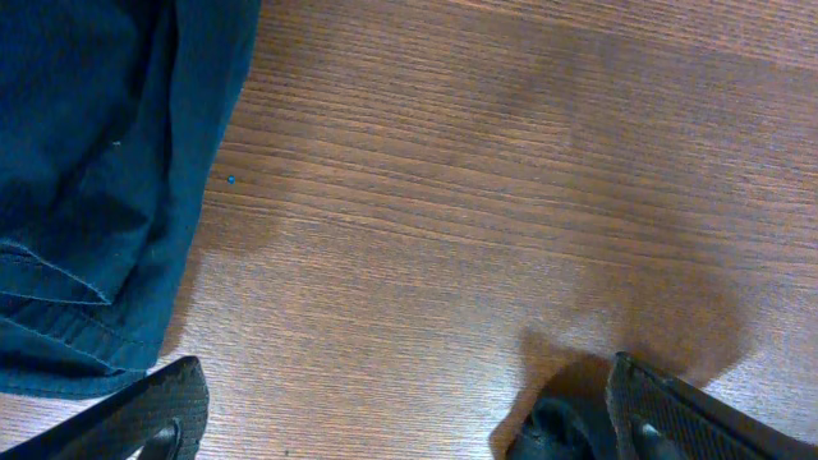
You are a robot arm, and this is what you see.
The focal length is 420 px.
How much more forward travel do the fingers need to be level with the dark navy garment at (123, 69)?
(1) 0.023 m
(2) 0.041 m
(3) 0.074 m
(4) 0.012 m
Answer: (3)
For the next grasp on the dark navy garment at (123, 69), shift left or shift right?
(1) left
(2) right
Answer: (1)
